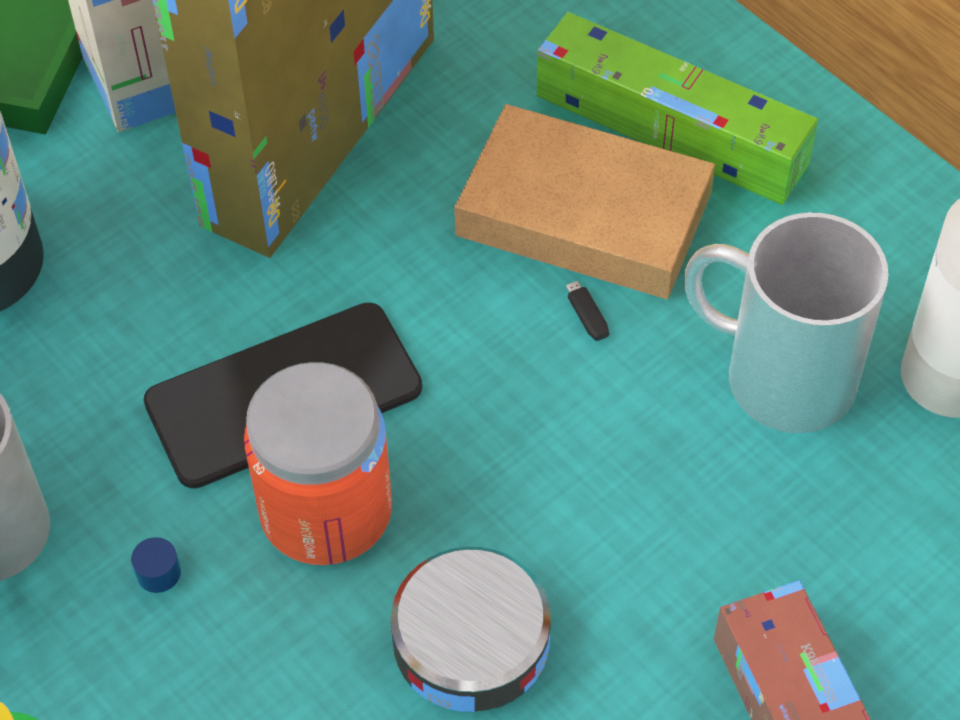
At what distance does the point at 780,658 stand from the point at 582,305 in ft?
0.876

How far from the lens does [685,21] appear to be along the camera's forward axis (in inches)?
52.44

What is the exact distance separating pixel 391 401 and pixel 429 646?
0.174m

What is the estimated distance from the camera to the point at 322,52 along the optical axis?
1170 mm

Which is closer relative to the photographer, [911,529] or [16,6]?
[911,529]

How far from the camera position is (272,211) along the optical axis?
1.198 meters

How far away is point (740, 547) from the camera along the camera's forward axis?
3.645ft

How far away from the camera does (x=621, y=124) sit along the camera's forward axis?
127.0 cm

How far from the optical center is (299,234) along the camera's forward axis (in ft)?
4.053

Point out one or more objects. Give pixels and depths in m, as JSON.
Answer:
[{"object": "jar", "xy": [318, 463], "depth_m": 1.024}, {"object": "box", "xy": [675, 106], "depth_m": 1.230}]

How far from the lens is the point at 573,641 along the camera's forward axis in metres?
1.080

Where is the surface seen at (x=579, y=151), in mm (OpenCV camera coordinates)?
(62, -129, 1231)

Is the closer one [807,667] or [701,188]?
[807,667]

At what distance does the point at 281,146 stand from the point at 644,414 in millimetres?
266

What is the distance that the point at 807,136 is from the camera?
1.218 meters

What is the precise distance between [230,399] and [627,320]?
242 mm

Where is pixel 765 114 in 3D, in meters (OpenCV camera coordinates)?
(0.176, -0.152, 1.226)

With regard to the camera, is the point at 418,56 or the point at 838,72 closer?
the point at 418,56
